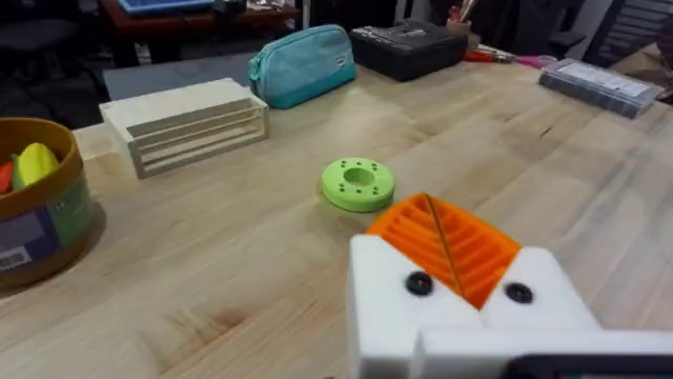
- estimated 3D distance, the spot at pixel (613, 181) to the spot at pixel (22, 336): 68.5 cm
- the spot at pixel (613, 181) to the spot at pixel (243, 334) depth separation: 22.3 cm
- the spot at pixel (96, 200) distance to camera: 42.3 cm
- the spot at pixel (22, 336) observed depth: 29.4 cm
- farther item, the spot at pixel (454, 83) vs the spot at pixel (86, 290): The spot at pixel (454, 83)
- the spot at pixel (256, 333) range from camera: 31.1 cm
